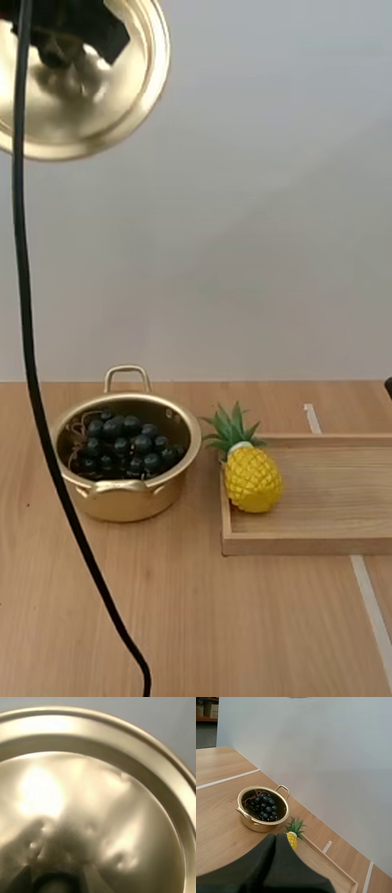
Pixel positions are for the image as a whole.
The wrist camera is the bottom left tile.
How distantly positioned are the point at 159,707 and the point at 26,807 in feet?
0.892

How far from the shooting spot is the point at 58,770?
135mm

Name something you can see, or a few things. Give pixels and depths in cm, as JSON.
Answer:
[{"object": "lid", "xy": [69, 765], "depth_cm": 13.5}]

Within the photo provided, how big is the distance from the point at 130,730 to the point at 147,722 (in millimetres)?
235

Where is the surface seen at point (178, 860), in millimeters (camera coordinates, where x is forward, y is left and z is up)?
(142, -44, -36)

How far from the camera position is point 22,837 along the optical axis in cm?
13.4

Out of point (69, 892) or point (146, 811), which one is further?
point (146, 811)

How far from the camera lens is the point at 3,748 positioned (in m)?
0.128

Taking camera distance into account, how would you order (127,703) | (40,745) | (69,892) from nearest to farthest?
1. (69,892)
2. (40,745)
3. (127,703)

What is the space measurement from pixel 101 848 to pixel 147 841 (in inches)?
0.98

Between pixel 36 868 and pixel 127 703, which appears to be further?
pixel 127 703

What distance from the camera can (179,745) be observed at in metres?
0.404

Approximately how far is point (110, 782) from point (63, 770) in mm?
25

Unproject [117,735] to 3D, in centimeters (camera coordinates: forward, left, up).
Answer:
(13.1, -0.9, 2.9)

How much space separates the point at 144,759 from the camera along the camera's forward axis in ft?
0.436

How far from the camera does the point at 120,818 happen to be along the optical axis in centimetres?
13.9

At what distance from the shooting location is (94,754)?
0.135 metres

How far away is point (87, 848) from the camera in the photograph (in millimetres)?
138
